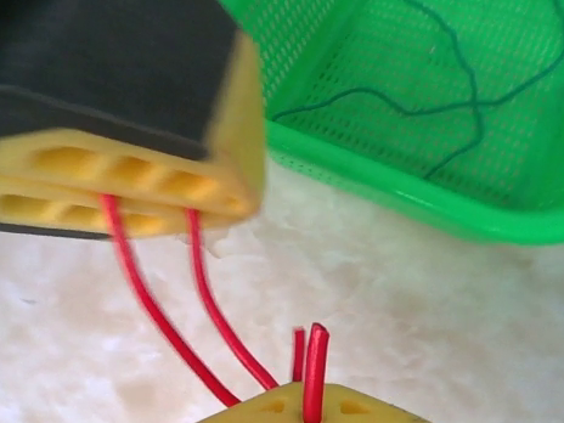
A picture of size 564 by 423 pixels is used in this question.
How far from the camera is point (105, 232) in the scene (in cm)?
11.2

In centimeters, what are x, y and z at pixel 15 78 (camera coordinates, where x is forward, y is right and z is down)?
(6.7, -3.6, -1.8)

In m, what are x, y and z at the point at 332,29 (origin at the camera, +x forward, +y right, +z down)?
(0.400, 0.042, -0.151)

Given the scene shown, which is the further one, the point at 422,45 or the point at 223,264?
the point at 422,45

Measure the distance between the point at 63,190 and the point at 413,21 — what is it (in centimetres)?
37.8

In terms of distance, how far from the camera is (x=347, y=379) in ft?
0.936

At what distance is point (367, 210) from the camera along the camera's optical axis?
1.096ft

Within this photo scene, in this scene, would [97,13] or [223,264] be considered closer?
[97,13]

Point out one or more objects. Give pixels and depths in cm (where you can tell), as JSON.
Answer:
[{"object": "green basket", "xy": [445, 206], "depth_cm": 22.4}, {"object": "red cable", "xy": [161, 316]}, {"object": "dark green cable", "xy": [475, 97]}, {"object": "table", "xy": [530, 334], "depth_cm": 28.1}]

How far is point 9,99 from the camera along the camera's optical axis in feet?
0.221

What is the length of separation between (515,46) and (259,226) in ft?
0.825

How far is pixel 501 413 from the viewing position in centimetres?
26.4

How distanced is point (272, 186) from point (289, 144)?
10.4 cm

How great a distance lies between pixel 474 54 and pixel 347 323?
241 millimetres

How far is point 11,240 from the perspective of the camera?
36.3 cm

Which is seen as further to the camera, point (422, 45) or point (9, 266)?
point (422, 45)

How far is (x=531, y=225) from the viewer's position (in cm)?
21.3

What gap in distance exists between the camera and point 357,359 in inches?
11.41
